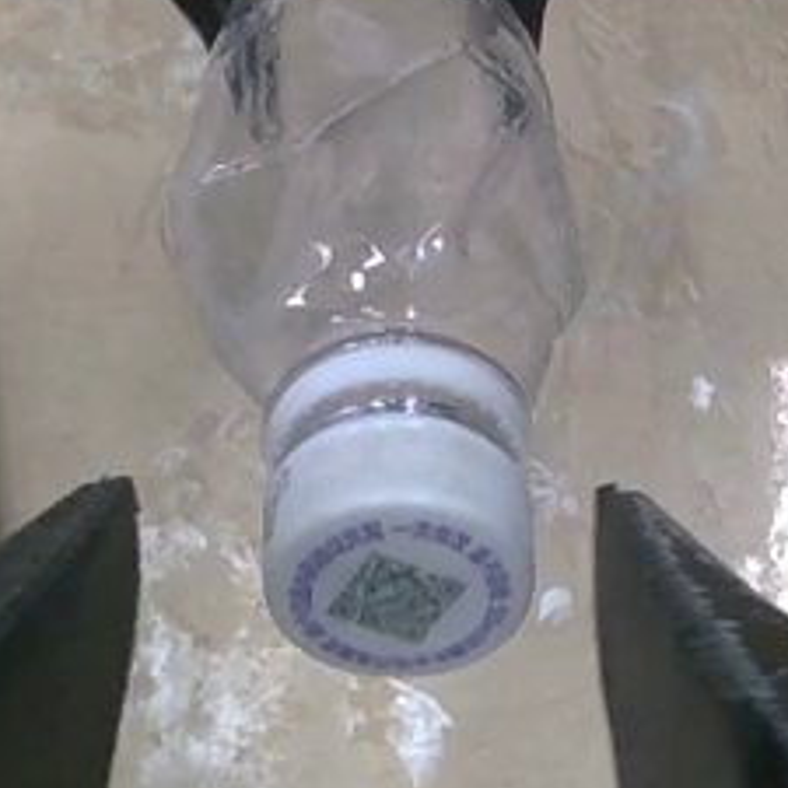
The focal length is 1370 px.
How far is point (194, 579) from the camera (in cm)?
36.3
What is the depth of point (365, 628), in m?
0.148
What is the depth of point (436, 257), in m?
0.171
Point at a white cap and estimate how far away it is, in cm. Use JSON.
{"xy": [401, 544], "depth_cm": 14.0}
